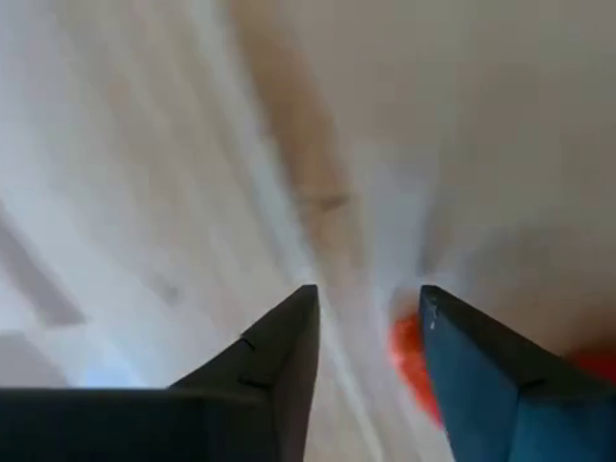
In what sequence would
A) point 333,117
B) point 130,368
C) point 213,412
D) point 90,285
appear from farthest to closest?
point 130,368
point 90,285
point 333,117
point 213,412

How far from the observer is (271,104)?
0.093 m

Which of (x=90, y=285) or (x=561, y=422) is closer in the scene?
(x=561, y=422)

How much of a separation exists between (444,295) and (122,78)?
8.9 centimetres

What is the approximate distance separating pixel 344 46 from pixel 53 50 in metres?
0.066

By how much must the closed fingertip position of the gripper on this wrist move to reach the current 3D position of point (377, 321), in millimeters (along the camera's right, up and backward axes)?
(3, -7, -14)

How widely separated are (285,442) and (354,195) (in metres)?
0.057

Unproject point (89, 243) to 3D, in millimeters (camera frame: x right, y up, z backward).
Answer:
(-65, -4, -128)

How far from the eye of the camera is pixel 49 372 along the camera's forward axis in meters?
0.173

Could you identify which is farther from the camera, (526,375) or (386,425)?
(386,425)

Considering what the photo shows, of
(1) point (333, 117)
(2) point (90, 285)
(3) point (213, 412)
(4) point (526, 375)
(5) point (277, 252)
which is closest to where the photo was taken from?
(3) point (213, 412)

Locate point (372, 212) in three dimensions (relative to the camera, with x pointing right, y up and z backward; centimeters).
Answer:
(1.6, 0.5, -10.2)

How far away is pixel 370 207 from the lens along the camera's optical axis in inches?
4.00

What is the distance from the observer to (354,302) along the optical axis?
0.394 ft

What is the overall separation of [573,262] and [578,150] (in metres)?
0.030

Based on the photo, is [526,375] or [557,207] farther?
[557,207]

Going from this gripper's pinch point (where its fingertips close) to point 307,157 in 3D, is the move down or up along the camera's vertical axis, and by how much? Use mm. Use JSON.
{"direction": "up", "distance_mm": 37}

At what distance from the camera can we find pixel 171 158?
106 millimetres

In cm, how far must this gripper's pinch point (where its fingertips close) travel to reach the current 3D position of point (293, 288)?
2.6

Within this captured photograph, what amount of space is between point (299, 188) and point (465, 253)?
4.5cm

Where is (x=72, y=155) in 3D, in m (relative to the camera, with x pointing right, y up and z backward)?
(-0.061, 0.019, -0.111)

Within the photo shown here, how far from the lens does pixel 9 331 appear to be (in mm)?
162

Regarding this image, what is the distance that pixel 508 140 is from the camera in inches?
3.38

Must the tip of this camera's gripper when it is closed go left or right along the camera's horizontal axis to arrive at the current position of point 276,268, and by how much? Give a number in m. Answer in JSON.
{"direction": "left", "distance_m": 0.026}

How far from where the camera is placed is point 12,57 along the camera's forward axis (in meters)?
0.099

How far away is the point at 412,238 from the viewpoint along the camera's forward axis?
104 mm

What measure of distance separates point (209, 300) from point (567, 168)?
0.104 m
